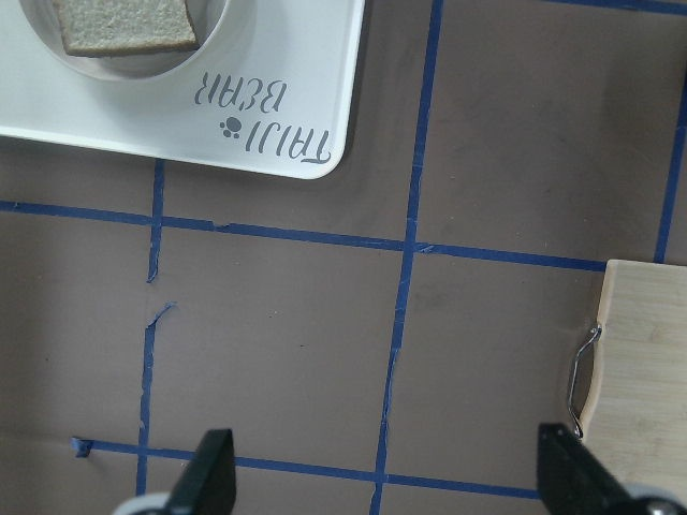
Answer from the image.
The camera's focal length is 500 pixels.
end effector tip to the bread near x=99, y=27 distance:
17 inches.
